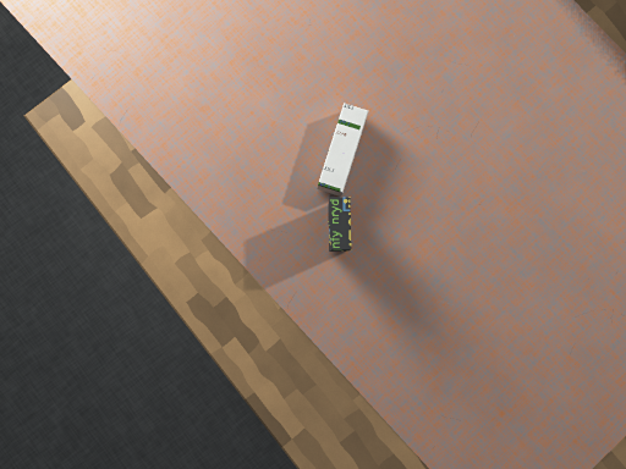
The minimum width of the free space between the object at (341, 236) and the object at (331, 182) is 0.7 centimetres.
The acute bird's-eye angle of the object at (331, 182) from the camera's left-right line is 72°.
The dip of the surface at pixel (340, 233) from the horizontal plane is 0°.
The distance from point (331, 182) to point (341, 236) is 5.4 centimetres.
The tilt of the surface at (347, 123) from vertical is 90°.
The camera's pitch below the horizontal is 87°.
